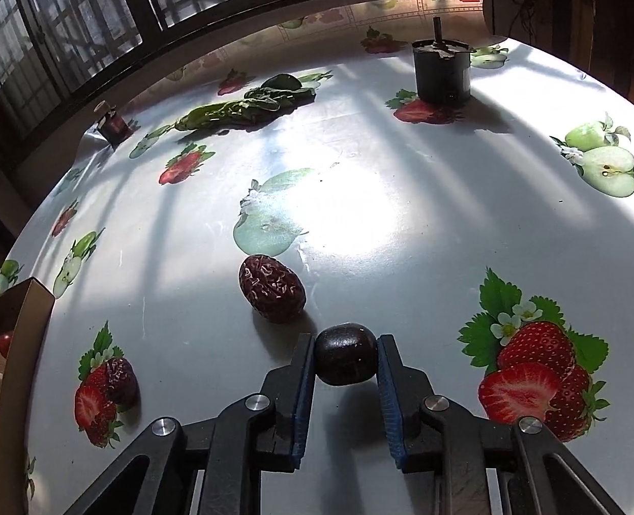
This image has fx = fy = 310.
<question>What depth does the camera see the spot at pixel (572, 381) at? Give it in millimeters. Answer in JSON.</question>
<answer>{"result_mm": 97}</answer>
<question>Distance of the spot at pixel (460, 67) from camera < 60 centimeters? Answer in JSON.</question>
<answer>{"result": true}</answer>
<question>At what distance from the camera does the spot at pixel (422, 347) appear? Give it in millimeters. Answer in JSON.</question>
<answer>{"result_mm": 134}</answer>
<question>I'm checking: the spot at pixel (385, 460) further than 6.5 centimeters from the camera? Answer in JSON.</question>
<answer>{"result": true}</answer>
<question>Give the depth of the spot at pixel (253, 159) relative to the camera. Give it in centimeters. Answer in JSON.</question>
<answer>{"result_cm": 28}</answer>
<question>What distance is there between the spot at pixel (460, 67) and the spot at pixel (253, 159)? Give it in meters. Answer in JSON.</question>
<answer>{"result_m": 0.22}</answer>
